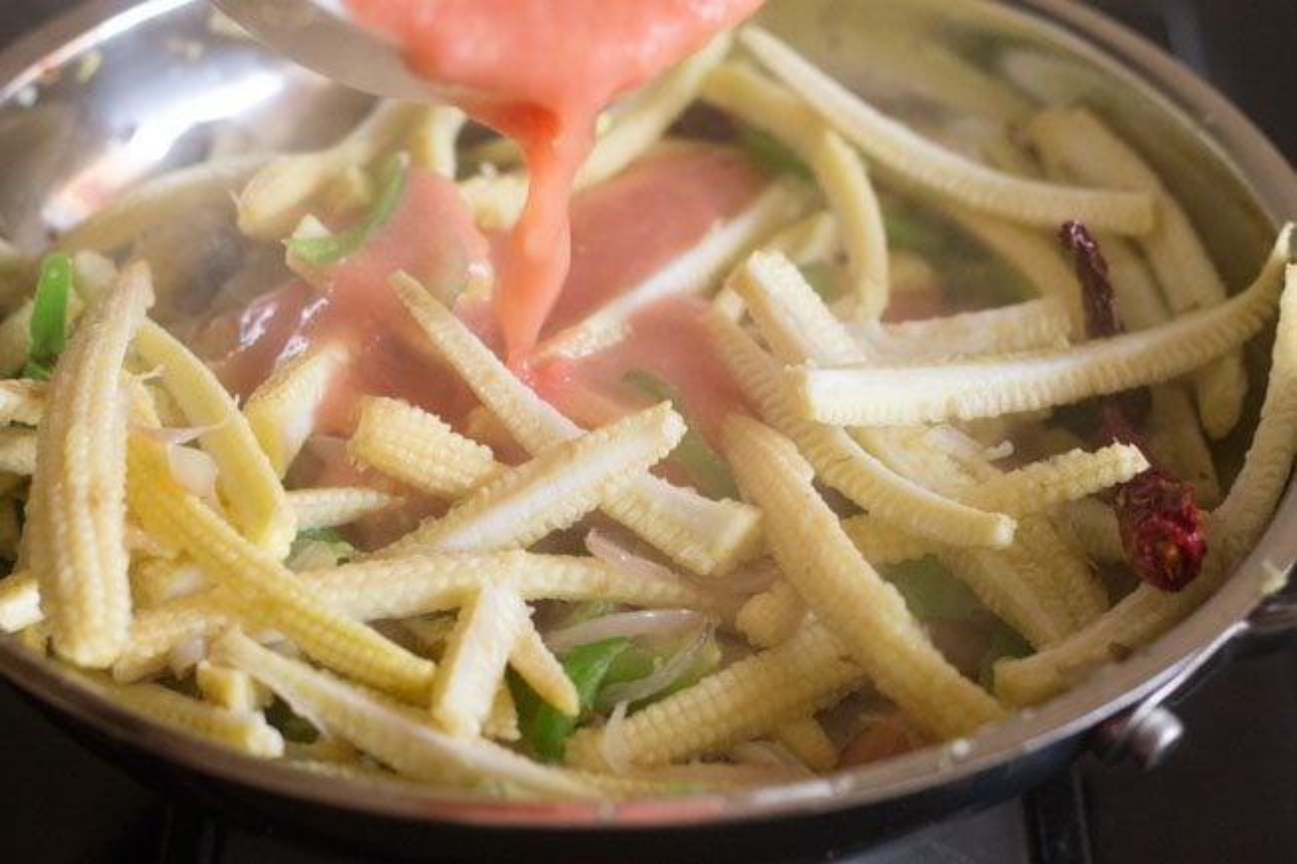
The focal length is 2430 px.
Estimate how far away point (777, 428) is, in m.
0.496
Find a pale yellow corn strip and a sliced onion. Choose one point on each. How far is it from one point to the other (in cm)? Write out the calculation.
Pale yellow corn strip: at (414, 593), depth ≈ 45.2 cm
Sliced onion: at (625, 627), depth ≈ 47.0 cm
Difference across the image ≈ 4.0 cm
Depth difference = 47.0 - 45.2 = 1.8 cm
Distance = √(difference across the image² + depth difference²) = √(4.0² + 1.8²) = 4.4 cm
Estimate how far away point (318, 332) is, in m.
0.523
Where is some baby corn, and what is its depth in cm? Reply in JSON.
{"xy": [88, 483], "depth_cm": 44.4}
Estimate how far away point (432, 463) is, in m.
0.480
